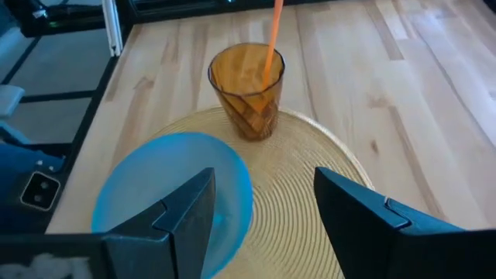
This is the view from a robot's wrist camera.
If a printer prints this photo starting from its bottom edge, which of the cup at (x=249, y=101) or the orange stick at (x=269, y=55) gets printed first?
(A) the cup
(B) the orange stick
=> (A)
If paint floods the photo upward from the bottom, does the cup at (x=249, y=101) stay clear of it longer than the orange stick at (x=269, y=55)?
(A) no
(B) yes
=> (A)
